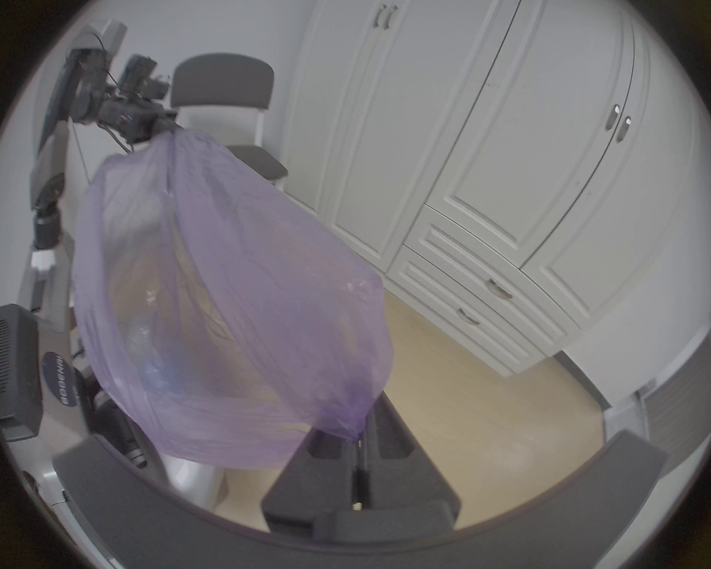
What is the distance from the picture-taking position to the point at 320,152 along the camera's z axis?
740 mm

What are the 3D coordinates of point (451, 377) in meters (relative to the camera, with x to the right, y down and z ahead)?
(0.397, 0.381, 0.700)

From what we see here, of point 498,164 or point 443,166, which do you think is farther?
point 443,166

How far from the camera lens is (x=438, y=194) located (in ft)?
1.904

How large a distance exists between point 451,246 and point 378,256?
1.058ft

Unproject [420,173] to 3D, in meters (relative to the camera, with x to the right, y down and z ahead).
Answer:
(0.221, -0.376, 0.579)

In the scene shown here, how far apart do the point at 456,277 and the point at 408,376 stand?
1.348ft

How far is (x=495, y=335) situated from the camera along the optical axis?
68.6 cm

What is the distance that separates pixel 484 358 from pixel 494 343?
0.384 feet

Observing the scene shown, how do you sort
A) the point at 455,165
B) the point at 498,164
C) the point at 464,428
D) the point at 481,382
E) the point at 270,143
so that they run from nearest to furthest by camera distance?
the point at 498,164 < the point at 455,165 < the point at 464,428 < the point at 481,382 < the point at 270,143

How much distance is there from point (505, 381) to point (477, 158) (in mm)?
988

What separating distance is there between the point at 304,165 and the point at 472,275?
885 millimetres

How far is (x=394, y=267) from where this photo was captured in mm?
835

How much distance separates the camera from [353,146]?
651mm

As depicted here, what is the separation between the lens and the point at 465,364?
76.1cm

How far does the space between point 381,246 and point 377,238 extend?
42 mm

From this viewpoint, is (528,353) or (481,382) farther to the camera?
(481,382)

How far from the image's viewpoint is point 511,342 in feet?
2.131

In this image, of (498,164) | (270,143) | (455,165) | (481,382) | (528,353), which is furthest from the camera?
(270,143)

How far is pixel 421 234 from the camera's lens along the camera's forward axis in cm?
68.6

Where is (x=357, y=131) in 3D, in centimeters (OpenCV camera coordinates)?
(0.6, -57.9, 60.9)

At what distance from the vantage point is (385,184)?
669 millimetres
